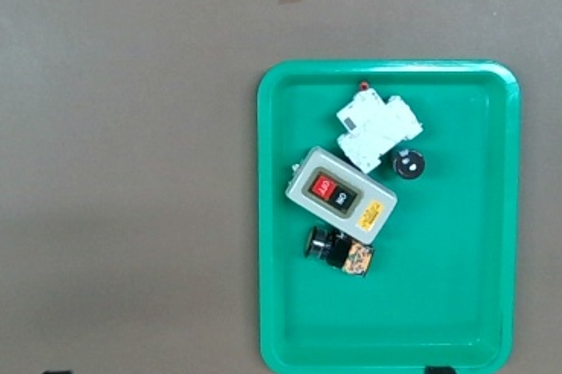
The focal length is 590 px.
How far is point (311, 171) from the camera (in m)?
0.569
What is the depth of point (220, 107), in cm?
61.2
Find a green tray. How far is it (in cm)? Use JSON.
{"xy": [431, 303], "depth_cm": 63.3}
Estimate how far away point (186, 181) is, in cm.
62.0
